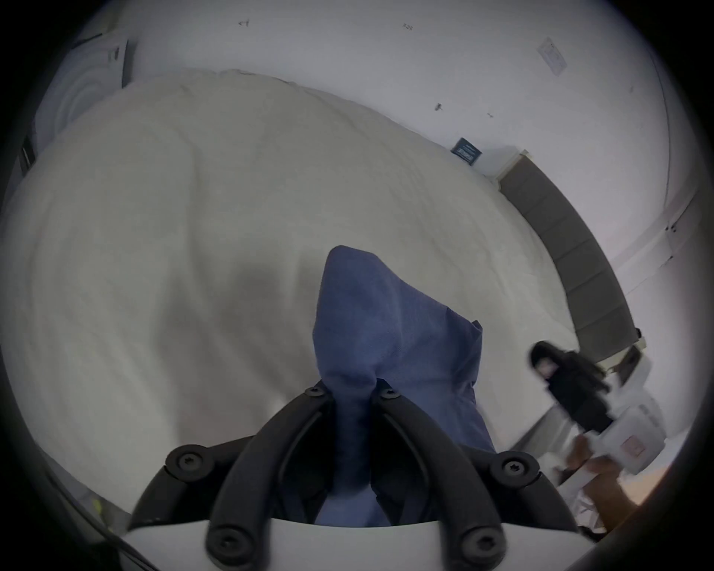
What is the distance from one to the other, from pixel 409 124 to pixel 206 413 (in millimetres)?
1208

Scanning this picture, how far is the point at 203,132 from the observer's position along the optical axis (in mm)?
221

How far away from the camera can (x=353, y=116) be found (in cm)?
51.9

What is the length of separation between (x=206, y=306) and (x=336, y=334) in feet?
0.39

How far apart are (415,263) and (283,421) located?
25.7 centimetres

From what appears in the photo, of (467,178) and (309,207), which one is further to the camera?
(467,178)

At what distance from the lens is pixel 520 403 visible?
26.5cm

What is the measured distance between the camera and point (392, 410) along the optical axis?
0.08 meters

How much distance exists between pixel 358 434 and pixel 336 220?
8.96 inches

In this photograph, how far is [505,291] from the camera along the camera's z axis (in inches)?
15.43

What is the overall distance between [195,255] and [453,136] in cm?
125.5

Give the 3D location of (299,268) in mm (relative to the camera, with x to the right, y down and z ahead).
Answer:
(-56, -17, 200)

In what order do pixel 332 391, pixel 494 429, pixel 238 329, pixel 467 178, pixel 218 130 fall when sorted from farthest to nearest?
1. pixel 467 178
2. pixel 218 130
3. pixel 494 429
4. pixel 238 329
5. pixel 332 391

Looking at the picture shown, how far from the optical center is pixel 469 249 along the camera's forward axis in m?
0.39

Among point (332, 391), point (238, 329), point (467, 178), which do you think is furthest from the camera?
point (467, 178)

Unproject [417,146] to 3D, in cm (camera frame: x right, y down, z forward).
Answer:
(21.3, -49.9, 62.6)

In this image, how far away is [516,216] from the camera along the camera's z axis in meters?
0.82

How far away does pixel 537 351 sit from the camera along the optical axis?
0.35 meters

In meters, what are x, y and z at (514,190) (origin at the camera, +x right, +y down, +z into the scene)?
(0.893, -0.545, 0.905)

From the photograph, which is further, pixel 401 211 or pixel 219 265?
pixel 401 211

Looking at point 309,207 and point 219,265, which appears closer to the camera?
point 219,265

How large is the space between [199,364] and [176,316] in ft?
0.14

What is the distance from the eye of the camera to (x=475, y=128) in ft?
2.69
